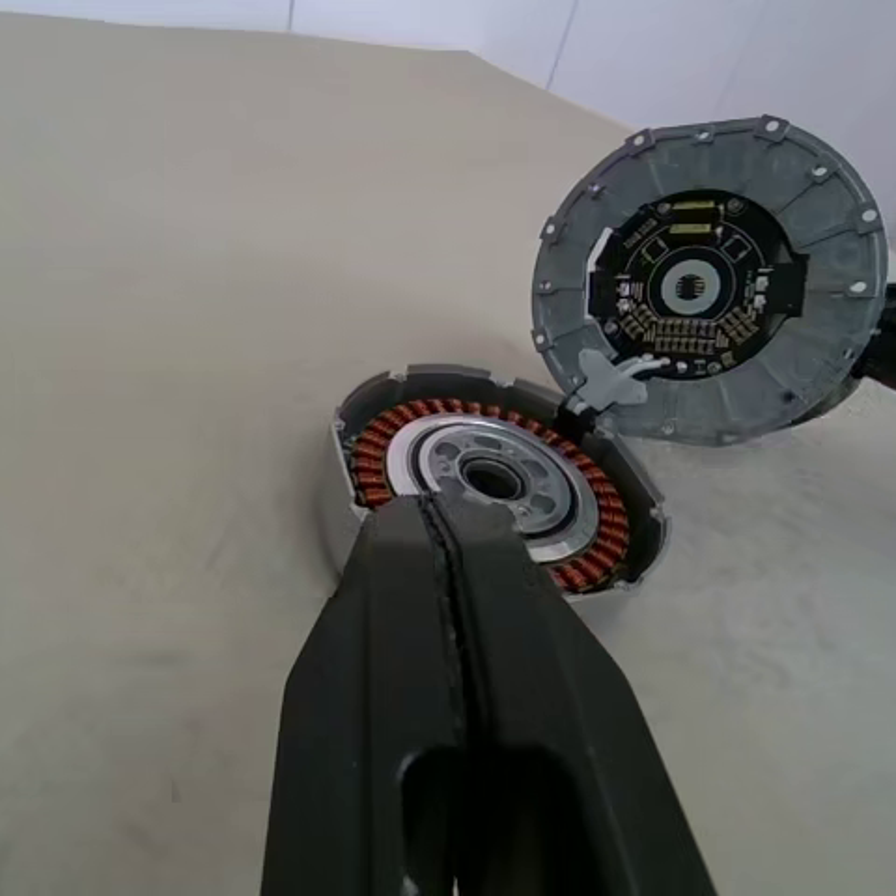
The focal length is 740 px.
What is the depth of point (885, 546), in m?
0.227
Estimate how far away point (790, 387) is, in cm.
17.2
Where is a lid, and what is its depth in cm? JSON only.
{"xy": [710, 271], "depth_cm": 18.3}
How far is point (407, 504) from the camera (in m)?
0.092
